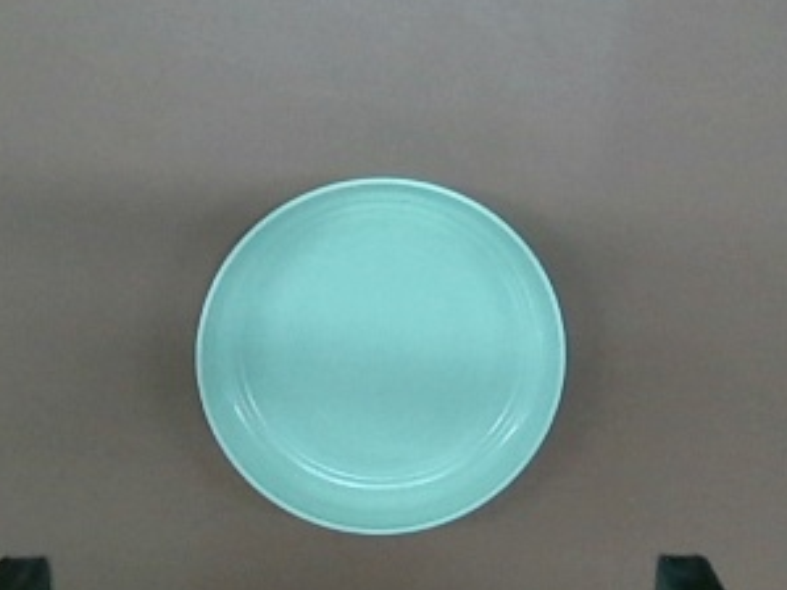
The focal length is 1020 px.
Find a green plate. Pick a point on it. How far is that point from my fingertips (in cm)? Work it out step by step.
Where the fingertips would meet: at (357, 579), depth ≈ 16.4 cm
Green plate: at (382, 354), depth ≈ 56.4 cm
Forward = object depth - fingertip depth = 56.4 - 16.4 = 40.0 cm
Right of the fingertips ≈ -1.1 cm
Down from the fingertips ≈ 2.7 cm
Straight-line distance = sqrt(forward^2 + right^2 + down^2) = sqrt(40.0^2 + (-1.1)^2 + 2.7^2) = 40.1 cm
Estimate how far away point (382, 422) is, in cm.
56.9
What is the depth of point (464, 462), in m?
0.569
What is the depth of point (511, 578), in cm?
59.1
